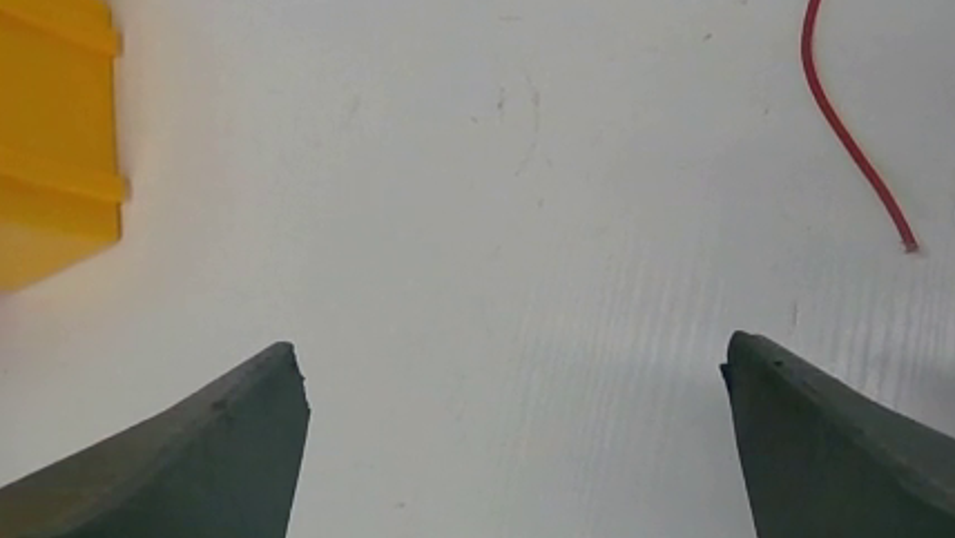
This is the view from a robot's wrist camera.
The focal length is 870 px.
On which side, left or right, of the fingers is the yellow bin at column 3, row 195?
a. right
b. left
b. left
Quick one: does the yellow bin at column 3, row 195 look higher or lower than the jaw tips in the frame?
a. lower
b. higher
b. higher
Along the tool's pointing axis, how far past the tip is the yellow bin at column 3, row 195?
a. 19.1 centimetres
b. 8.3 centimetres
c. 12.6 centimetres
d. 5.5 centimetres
a. 19.1 centimetres
